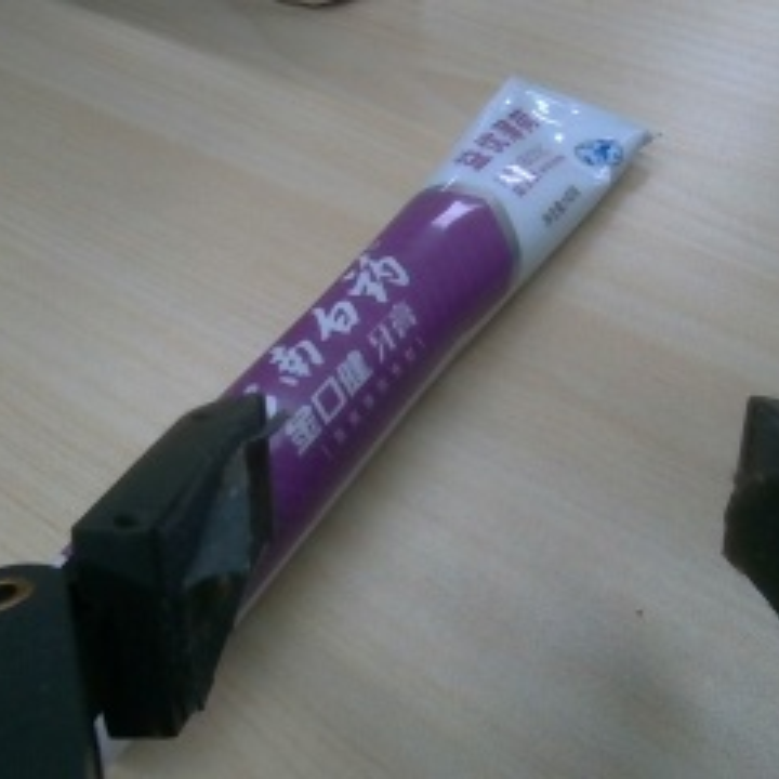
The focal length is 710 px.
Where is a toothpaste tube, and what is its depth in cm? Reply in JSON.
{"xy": [537, 163], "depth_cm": 17.2}
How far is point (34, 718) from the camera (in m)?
0.050
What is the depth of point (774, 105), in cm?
21.4
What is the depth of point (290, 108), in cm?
21.9
